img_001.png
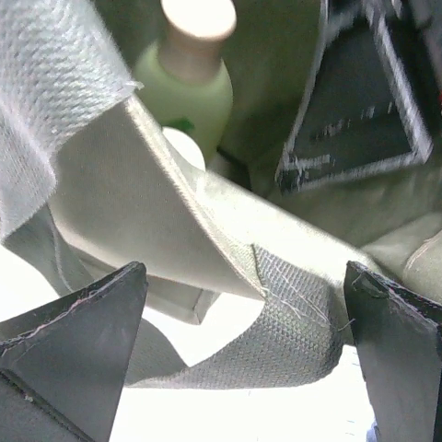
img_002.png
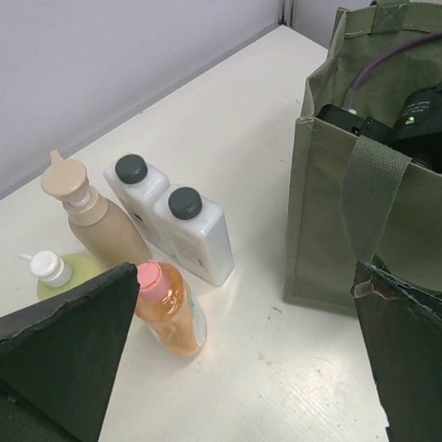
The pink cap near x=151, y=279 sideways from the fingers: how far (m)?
Left 0.085 metres
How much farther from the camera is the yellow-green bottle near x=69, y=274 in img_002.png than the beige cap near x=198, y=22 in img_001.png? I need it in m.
0.182 metres
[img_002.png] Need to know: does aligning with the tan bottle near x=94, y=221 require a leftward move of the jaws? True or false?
True
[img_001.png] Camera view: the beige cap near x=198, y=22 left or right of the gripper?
Left
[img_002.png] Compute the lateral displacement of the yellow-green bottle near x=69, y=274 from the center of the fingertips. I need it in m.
Left 0.199 metres
